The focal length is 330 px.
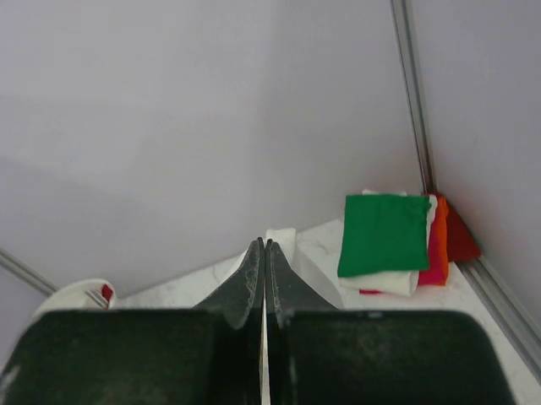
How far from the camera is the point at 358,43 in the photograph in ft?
2.236

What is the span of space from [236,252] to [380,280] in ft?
1.548

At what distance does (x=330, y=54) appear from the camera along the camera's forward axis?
0.692 metres

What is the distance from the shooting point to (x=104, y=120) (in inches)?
29.13

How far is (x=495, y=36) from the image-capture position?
16.39 inches

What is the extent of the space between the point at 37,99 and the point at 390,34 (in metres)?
0.756

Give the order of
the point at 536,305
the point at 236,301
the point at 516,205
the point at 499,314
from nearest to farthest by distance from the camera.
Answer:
the point at 236,301, the point at 516,205, the point at 536,305, the point at 499,314

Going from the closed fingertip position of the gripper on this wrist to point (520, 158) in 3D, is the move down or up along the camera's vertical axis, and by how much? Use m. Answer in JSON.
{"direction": "up", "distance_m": 0.084}

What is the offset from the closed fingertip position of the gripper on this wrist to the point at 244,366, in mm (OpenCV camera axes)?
(-2, 7, -94)

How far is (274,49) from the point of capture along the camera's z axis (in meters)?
0.678

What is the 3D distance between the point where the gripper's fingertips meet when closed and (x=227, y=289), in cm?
5.9

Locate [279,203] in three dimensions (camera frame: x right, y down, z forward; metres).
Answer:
(0.029, 0.001, 0.927)

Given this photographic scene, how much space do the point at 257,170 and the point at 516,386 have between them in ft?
2.173

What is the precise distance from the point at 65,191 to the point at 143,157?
23.6 cm

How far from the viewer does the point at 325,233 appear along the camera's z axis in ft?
3.121

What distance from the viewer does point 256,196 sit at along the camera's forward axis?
0.904 metres

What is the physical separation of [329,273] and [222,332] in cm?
83.8

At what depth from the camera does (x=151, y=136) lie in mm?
773

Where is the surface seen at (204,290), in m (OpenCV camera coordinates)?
(-0.194, 0.262, 0.989)

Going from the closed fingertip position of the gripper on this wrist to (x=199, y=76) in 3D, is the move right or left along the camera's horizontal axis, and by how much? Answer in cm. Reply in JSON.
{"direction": "left", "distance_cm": 14.6}

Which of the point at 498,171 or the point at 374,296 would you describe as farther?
the point at 374,296

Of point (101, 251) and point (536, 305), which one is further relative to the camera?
point (101, 251)

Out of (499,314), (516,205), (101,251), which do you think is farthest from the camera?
(101,251)

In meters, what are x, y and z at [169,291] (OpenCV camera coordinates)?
(-0.316, 0.281, 1.047)

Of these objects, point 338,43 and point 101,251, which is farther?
point 101,251

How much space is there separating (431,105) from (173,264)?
2.741 ft

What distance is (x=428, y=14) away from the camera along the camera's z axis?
0.563 m
